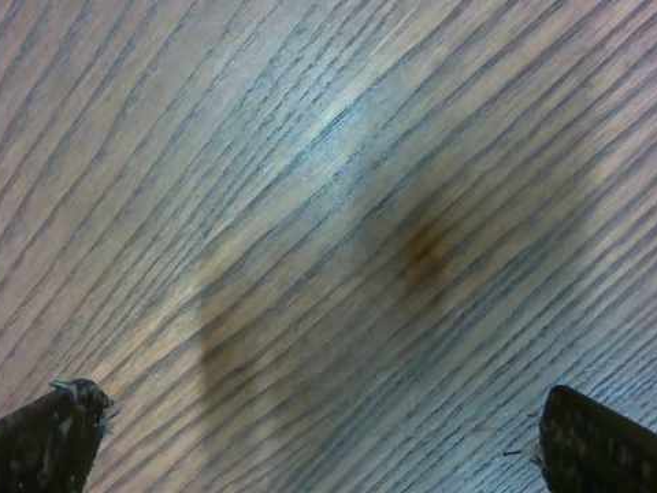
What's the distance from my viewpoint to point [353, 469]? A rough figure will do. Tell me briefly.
Close to 147 millimeters.
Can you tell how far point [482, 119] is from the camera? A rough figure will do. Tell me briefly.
Point [482, 119] sits about 129 millimeters away.
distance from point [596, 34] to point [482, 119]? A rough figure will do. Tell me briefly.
Around 37 millimeters.
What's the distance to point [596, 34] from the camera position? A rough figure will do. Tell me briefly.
Point [596, 34] sits about 122 millimeters away.
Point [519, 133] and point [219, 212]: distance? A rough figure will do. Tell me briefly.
roughly 95 millimeters
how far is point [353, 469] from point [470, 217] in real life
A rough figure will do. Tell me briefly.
About 90 millimeters apart.
